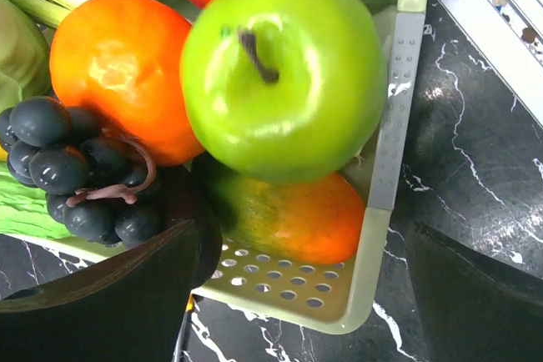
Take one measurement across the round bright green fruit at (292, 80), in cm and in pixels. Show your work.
True size ≈ 7.6 cm
Opposite edges: (181, 80), (385, 80)
Size in pixels = 385 - 181 = 204 px
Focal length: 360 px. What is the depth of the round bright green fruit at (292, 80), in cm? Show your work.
Distance = focal length * true size / size in pixels = 360 * 7.6 / 204 = 13.4 cm
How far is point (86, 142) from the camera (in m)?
0.150
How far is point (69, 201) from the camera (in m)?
0.144
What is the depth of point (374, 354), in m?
0.258
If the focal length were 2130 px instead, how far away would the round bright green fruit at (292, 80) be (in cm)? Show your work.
Distance = focal length * true size / size in pixels = 2130 * 7.6 / 204 = 79.4 cm
